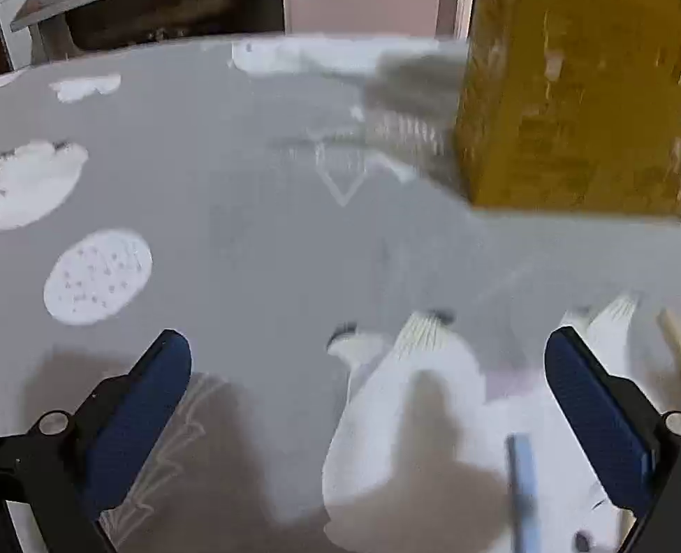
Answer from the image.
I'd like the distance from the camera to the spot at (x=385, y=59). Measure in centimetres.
Approximately 31.4 centimetres
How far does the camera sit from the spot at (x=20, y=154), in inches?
Approximately 9.8 inches
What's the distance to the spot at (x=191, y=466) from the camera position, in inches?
Approximately 5.5 inches
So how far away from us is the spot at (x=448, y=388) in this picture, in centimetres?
Approximately 16.0 centimetres
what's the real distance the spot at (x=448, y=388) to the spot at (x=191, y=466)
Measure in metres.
Approximately 0.100 metres
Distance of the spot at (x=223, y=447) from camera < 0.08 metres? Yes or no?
No
